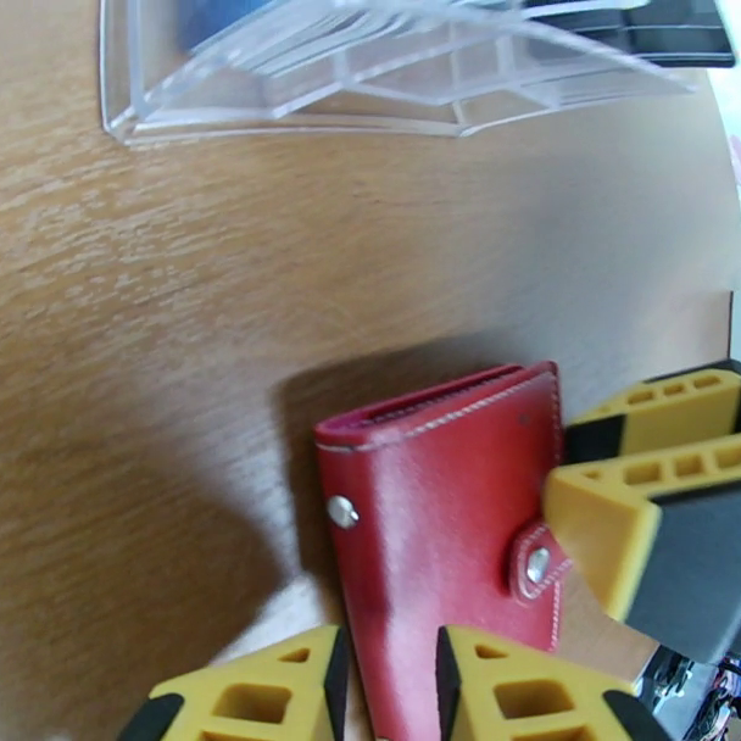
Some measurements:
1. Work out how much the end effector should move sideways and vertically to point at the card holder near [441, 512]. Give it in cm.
0.7 centimetres right, then 1.2 centimetres up
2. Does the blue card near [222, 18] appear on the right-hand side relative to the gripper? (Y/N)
N
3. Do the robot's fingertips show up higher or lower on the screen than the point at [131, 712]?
higher
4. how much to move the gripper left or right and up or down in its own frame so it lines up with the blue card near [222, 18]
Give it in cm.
3.1 centimetres left, then 10.8 centimetres up
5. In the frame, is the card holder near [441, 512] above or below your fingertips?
above
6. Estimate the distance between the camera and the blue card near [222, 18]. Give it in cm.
6.2 centimetres
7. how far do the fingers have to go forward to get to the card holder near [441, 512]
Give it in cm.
2.4 centimetres
